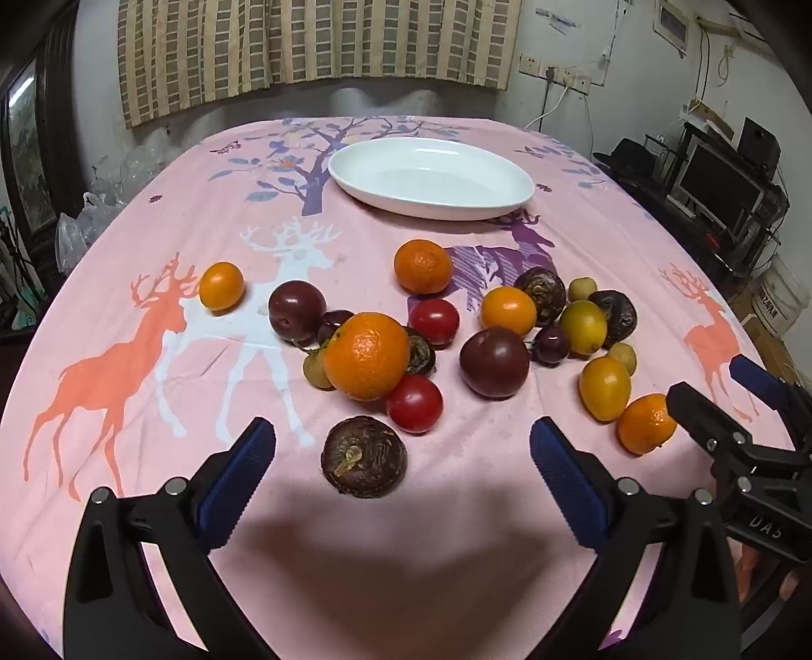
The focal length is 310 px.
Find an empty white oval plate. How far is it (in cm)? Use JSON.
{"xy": [432, 177], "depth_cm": 37.8}
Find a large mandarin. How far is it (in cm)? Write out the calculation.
Position in the image: (366, 355)
Endpoints: (341, 391), (395, 320)
Apparent size = √((395 - 341)² + (391 - 320)²) = 89 px
Real size ≈ 4.3 cm
Depth = focal length × real size / apparent size = 310 × 4.3 / 89 = 15.0 cm
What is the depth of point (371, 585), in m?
0.11
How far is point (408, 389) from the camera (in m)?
0.16
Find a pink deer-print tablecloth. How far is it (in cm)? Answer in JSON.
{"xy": [151, 228], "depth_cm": 28.2}
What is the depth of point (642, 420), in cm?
14.1
